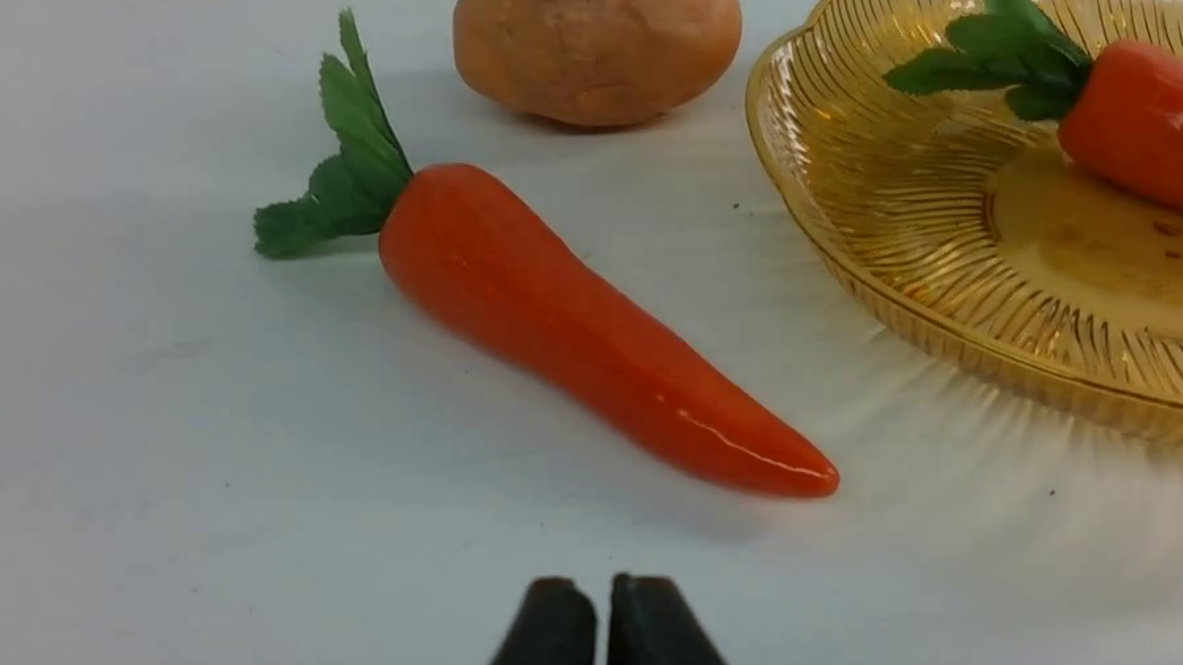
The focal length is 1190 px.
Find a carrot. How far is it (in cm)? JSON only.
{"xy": [1166, 130], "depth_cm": 33.8}
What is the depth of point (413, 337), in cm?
32.8
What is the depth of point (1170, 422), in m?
0.262
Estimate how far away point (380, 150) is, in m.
0.341
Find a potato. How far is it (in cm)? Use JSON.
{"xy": [596, 17], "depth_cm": 36.4}
